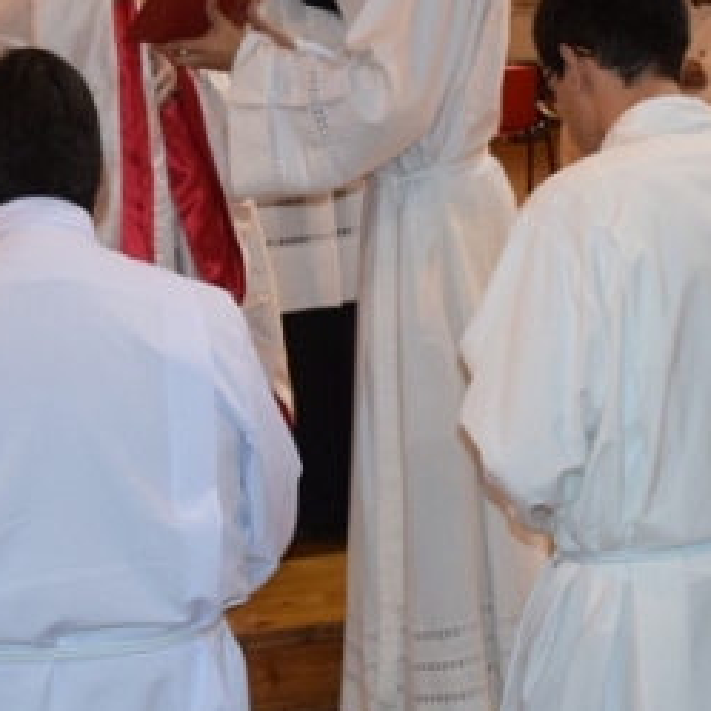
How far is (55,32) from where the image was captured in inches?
186

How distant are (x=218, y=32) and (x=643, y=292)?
1.46 m

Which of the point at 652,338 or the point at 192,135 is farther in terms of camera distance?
the point at 192,135

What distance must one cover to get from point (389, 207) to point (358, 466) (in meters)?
0.53

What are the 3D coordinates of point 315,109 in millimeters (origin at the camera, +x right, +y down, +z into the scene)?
(-75, -463, 4186)

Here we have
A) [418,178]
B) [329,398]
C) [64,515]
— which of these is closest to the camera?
[64,515]

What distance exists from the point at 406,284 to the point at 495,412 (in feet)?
4.41

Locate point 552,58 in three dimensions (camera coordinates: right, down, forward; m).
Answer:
(0.29, -0.44, 3.33)

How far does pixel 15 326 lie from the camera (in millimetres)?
2666

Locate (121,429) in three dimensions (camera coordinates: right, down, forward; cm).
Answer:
(-28, 9, 269)

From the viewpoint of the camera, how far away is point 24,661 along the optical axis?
9.00 feet

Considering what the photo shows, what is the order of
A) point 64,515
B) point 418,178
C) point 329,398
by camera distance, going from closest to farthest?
point 64,515 → point 418,178 → point 329,398

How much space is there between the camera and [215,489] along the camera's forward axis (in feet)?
9.13

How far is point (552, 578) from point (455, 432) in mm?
1115

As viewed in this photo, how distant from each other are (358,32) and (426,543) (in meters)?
1.01

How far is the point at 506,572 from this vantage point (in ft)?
14.5

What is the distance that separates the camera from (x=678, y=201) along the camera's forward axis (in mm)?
3131

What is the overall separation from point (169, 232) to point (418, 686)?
1208 mm

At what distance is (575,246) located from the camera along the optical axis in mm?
3105

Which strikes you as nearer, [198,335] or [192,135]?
[198,335]

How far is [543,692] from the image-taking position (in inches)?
130

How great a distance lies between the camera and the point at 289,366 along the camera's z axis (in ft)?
18.5
